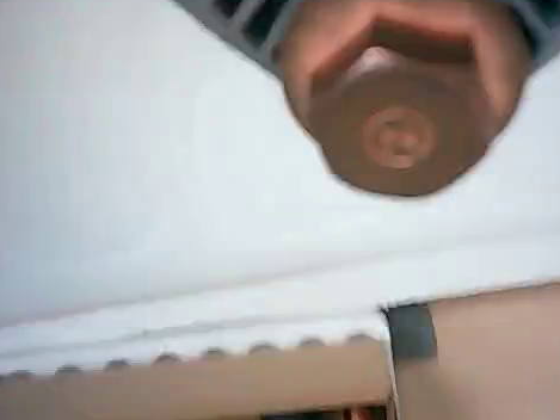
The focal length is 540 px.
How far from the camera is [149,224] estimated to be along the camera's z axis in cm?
32.5

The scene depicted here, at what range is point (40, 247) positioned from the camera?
320mm

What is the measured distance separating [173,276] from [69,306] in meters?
0.063

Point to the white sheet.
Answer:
(123, 165)

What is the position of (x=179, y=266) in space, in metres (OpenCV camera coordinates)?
(-0.060, 0.034, 0.322)

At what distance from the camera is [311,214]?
0.327 meters

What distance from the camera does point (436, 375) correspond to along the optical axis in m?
0.317

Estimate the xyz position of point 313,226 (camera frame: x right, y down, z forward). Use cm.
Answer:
(2.0, 1.0, 32.6)

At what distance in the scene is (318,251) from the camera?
1.064 feet

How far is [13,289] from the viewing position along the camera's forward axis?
1.029ft

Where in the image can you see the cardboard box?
(183,384)

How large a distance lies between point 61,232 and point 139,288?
59mm

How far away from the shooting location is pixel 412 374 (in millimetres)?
316

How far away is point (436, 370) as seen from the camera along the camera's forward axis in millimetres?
318
